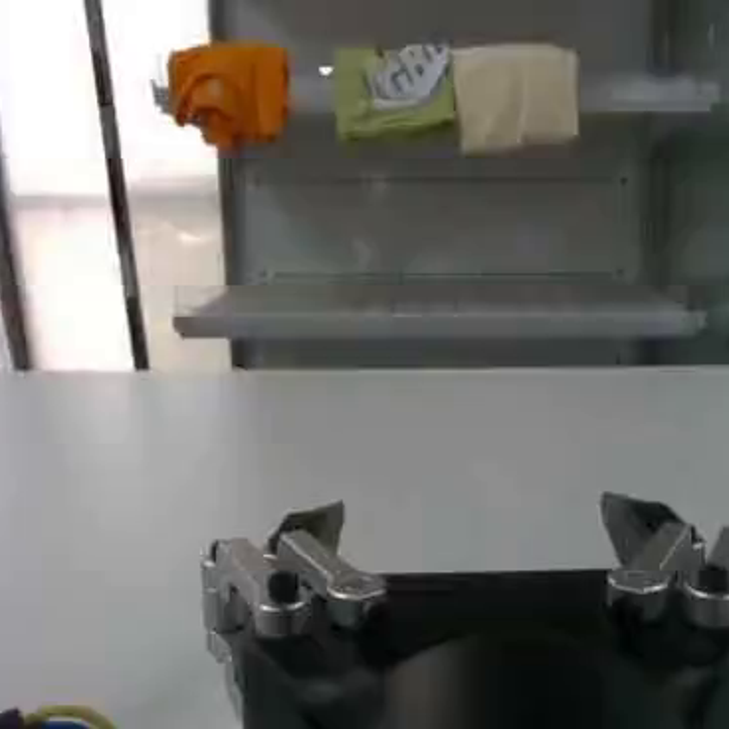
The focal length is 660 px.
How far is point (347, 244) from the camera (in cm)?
143.2
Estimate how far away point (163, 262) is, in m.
1.643
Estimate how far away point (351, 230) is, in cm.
142.3
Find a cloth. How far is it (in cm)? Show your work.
Pixel: (518, 76)
Edge pixels: (458, 101), (578, 90)
Size in pixels = sqrt((578 - 458)^2 + (101 - 90)^2) = 121 px
Physical size: about 18.7 cm
Distance = focal length * physical size / size in pixels = 660 * 18.7 / 121 = 102.0 cm
